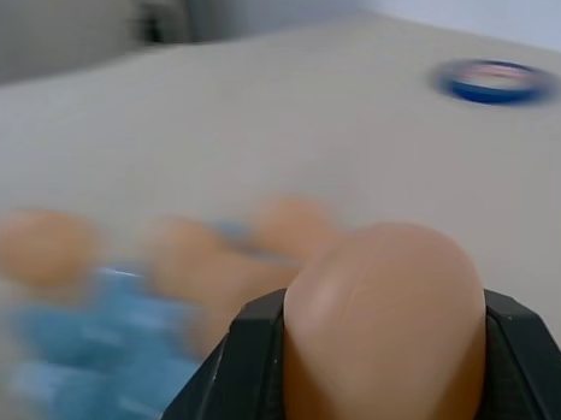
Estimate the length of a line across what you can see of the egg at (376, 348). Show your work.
Physical size ≈ 3.3 cm
Edges: (284, 348), (484, 348)
Size in pixels = 484 − 284 = 200 px
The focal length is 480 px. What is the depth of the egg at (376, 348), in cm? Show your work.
Depth = focal length × physical size ÷ size in pixels = 480 × 3.3 ÷ 200 = 7.9 cm
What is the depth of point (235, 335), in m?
0.074
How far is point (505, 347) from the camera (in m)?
0.071
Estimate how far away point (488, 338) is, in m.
0.079
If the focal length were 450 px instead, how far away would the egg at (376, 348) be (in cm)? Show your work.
Depth = focal length × physical size ÷ size in pixels = 450 × 3.3 ÷ 200 = 7.4 cm
